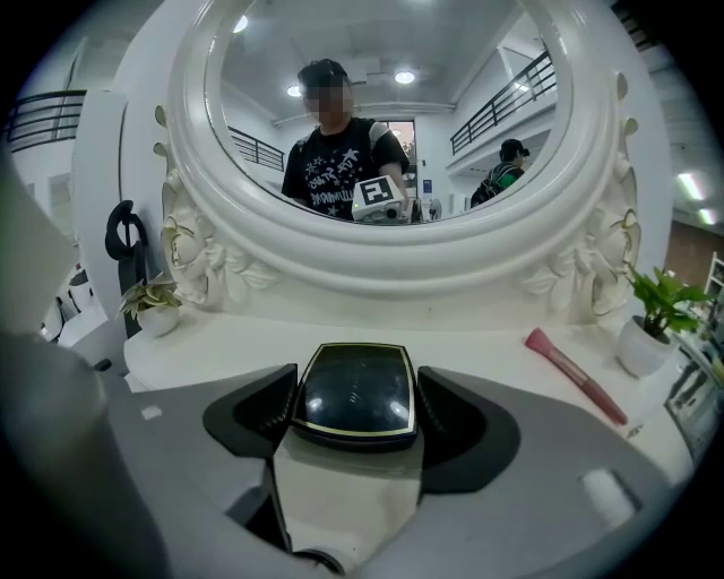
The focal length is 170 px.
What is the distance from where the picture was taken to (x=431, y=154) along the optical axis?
321.8 centimetres

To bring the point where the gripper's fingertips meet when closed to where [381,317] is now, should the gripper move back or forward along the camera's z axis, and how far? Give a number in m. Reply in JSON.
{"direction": "forward", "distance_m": 0.049}

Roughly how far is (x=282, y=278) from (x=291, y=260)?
0.04 meters

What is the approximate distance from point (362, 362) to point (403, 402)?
36 millimetres

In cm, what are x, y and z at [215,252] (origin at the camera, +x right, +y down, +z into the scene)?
(-16.5, -3.7, 16.2)

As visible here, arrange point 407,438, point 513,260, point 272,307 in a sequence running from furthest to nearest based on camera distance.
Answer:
point 272,307 > point 513,260 > point 407,438

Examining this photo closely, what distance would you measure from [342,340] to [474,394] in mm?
115

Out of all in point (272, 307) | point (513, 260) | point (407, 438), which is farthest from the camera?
point (272, 307)

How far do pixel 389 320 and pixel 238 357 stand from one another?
14.7 cm

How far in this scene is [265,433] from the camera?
6.3 centimetres

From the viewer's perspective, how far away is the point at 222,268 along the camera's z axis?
16.7cm

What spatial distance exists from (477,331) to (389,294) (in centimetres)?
9.6

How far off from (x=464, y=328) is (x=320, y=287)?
0.454 feet

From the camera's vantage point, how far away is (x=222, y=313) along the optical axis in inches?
7.87

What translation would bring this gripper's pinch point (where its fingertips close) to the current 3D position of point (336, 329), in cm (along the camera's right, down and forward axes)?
(-1.5, -0.8, 6.1)

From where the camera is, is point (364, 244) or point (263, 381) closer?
point (263, 381)

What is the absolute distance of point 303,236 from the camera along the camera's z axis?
12.1 cm

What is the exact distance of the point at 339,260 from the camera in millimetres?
123

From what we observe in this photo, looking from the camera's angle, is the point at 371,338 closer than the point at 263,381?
No

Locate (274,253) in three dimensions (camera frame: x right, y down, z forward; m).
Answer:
(-0.071, -0.026, 0.134)

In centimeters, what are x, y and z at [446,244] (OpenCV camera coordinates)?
(5.8, -2.7, 10.6)

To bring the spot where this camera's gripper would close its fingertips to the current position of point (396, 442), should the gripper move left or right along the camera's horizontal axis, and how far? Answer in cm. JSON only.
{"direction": "right", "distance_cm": 2.7}

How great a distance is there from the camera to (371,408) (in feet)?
0.28

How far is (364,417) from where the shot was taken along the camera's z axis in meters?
0.08

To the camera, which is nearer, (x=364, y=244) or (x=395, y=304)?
(x=364, y=244)

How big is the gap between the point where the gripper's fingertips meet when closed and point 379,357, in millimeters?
21

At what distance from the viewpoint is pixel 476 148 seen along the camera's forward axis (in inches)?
113.42
